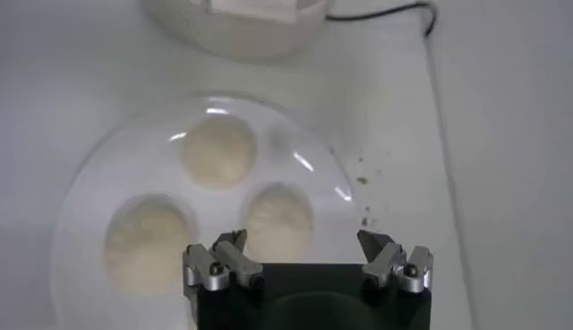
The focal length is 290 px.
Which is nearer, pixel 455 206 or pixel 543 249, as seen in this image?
pixel 543 249

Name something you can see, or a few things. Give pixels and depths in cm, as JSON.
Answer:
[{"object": "plate", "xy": [90, 206], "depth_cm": 29.6}]

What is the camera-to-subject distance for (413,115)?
1.422 feet

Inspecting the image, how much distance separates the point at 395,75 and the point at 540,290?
32.4cm

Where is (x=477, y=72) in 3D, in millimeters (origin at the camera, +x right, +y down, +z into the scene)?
(277, -138, 428)

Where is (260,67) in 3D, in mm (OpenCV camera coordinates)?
(-39, -130, 388)

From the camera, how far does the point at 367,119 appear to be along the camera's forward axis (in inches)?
16.25

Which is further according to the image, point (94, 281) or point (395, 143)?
point (395, 143)

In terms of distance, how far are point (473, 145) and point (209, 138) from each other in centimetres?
37.6

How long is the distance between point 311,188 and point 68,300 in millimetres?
275

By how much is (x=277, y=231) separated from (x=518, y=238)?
0.973 feet

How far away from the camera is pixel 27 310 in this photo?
0.27m

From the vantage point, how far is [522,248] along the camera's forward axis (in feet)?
1.16

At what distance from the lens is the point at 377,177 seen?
0.40m

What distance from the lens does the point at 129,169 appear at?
313 mm

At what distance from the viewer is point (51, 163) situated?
30.4cm

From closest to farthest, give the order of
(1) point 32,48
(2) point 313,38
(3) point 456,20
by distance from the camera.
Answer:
(1) point 32,48 < (2) point 313,38 < (3) point 456,20

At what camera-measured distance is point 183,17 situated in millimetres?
375
